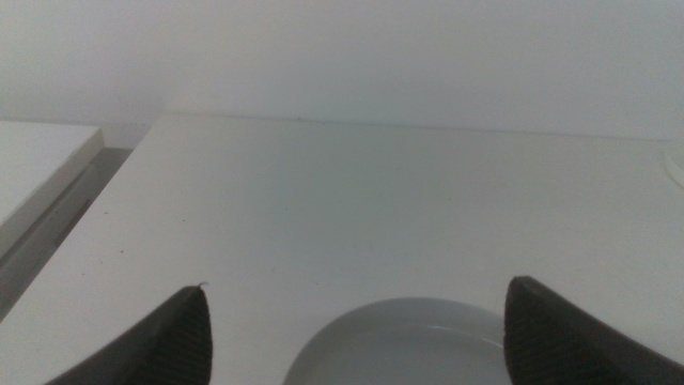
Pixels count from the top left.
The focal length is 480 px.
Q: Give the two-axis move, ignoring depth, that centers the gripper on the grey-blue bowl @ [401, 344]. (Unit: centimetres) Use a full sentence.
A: The horizontal and vertical correction to target the grey-blue bowl @ [401, 344] is 3.6 cm to the right and 13.8 cm down.
